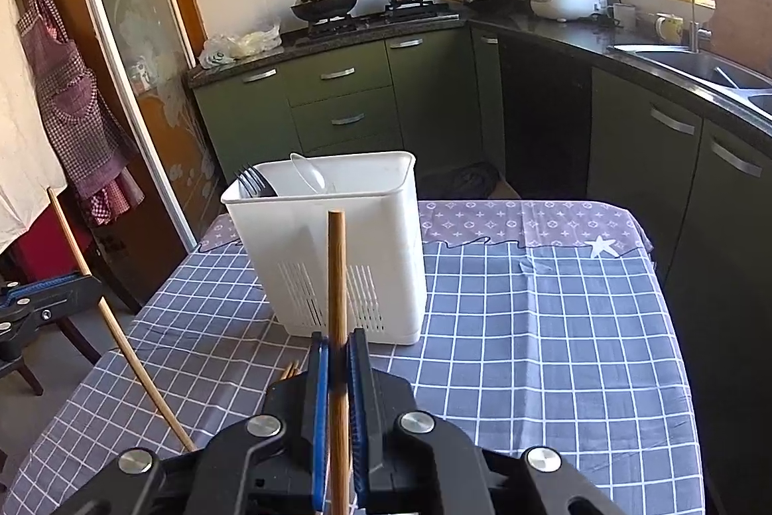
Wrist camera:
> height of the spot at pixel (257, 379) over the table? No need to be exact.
around 0 cm
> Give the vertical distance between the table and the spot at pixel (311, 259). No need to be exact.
around 10 cm
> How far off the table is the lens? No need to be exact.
around 28 cm
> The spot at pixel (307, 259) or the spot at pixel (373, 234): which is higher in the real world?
the spot at pixel (373, 234)
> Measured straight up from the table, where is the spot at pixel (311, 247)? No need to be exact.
around 11 cm
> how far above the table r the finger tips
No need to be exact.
around 18 cm
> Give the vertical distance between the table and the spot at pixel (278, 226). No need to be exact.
around 13 cm
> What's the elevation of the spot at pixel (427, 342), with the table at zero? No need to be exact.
around 0 cm
